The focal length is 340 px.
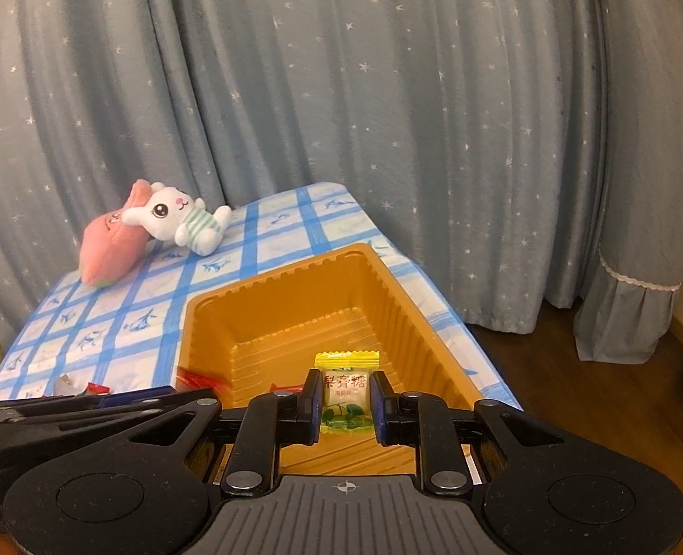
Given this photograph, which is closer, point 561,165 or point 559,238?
point 561,165

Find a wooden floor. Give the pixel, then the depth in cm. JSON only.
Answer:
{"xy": [580, 393], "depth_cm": 95.2}

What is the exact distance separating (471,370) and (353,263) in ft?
0.556

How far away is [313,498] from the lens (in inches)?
2.01

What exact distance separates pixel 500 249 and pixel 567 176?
1.186 ft

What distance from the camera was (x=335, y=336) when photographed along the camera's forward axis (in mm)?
367

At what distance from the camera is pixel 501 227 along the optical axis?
3.405 ft

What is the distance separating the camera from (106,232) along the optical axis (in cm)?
55.3

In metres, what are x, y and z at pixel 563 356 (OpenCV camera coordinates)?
(0.827, 0.284, 1.094)

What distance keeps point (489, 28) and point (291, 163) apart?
26.11 inches

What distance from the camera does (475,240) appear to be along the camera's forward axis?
1091 millimetres

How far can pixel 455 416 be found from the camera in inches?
3.37

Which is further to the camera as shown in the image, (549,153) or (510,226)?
(510,226)

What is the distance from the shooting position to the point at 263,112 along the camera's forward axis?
28.76 inches

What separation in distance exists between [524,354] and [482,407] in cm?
127.0

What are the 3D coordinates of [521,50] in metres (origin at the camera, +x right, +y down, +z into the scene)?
(0.484, -0.628, 0.715)

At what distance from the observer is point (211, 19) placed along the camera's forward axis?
1.795 feet

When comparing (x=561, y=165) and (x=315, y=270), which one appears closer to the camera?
(x=315, y=270)

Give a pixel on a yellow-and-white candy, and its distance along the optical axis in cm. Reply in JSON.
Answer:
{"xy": [346, 390], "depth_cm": 13.3}
